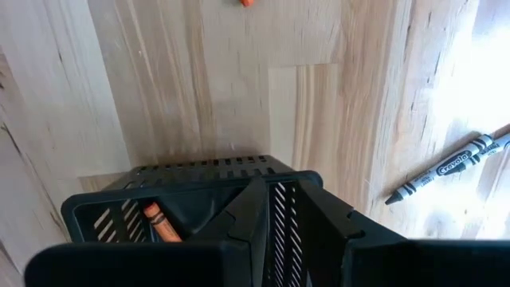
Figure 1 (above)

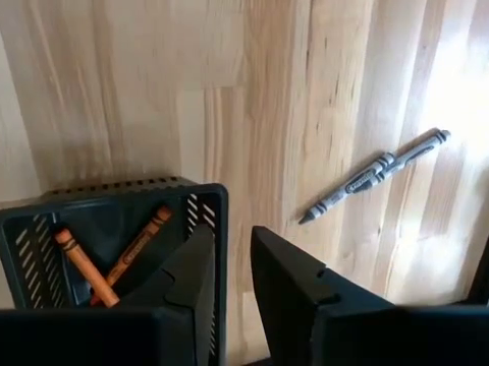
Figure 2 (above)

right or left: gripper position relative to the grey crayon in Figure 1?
left
